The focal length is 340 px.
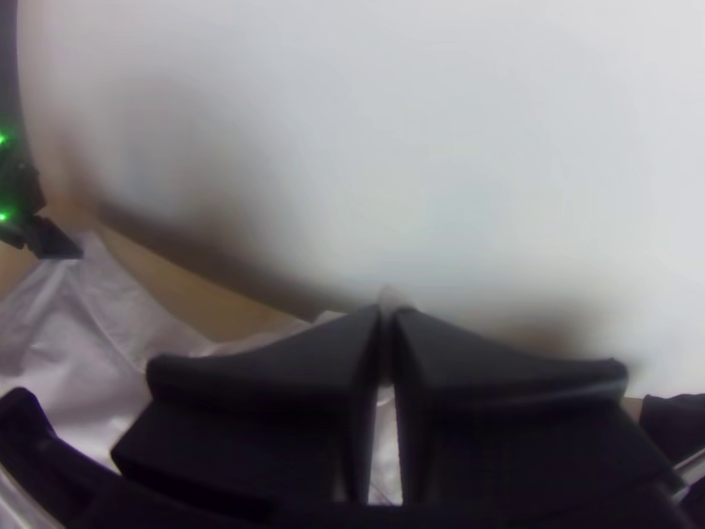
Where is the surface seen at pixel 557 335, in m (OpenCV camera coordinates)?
(0.280, 0.107, 0.399)

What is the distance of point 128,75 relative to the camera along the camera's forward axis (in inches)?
15.58

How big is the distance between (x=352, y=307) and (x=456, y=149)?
280 millimetres

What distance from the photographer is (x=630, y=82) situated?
191 mm

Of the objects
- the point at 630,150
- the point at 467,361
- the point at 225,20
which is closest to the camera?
the point at 467,361

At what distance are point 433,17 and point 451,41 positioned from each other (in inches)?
1.13

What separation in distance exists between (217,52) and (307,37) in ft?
0.425

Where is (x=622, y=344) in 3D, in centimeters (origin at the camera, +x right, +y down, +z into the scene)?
(38.8, 13.3, 36.8)

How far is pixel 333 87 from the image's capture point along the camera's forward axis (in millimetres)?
309

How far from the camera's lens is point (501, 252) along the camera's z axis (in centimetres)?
35.5

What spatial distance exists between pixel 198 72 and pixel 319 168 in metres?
0.214

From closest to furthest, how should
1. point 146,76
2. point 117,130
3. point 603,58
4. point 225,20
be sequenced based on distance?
point 603,58, point 225,20, point 146,76, point 117,130

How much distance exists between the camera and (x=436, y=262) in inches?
15.61

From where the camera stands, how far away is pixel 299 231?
446mm

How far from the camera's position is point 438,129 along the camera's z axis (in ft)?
0.978

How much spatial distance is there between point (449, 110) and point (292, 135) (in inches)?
7.07

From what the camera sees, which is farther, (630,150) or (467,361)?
(630,150)

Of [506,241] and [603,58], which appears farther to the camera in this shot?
[506,241]

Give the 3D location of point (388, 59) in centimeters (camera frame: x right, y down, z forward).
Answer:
(3.0, -19.1, 27.1)

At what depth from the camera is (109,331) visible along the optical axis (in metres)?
0.313

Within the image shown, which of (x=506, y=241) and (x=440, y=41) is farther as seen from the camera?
(x=506, y=241)

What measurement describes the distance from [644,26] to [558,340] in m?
0.408

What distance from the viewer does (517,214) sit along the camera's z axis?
0.320 metres
